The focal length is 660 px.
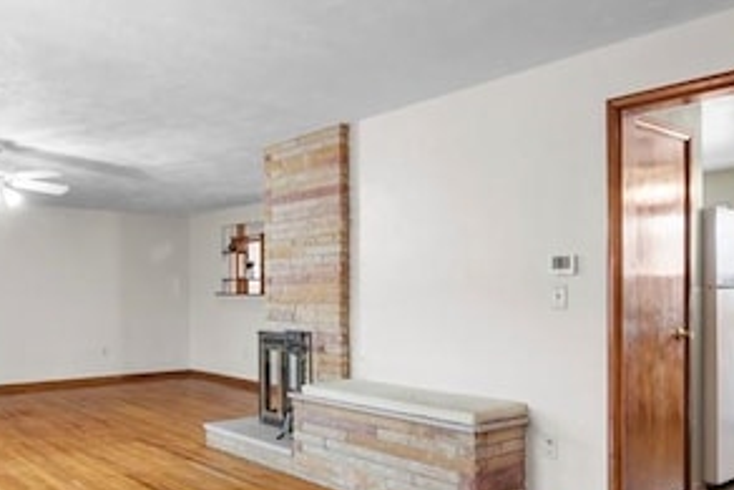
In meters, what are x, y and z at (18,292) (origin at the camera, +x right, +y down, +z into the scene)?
(-4.59, 0.62, 7.95)

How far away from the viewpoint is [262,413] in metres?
5.67

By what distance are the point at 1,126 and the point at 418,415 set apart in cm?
352

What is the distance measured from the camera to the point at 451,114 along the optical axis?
15.0 ft

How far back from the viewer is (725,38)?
3.56 metres

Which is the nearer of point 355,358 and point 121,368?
point 355,358

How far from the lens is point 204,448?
17.7 feet

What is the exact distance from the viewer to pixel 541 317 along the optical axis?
4135 mm

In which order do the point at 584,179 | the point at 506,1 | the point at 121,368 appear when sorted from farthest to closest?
1. the point at 121,368
2. the point at 584,179
3. the point at 506,1

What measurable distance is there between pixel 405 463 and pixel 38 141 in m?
3.69

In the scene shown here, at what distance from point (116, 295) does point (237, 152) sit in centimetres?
425

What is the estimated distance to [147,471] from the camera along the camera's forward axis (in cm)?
457

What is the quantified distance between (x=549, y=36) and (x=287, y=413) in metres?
3.39

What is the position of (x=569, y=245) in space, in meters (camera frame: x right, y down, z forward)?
(1.04, 0.02, 4.03)

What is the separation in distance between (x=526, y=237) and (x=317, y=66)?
5.12 ft

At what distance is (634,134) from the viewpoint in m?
4.04

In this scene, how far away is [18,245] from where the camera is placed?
26.2ft

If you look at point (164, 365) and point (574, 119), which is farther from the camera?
point (164, 365)

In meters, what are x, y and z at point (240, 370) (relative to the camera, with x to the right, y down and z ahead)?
(-1.79, 1.74, 8.94)

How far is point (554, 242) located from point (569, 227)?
11 cm

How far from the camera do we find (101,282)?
884 cm

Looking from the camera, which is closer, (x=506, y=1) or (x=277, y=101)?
(x=506, y=1)

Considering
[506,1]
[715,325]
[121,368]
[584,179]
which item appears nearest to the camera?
[506,1]
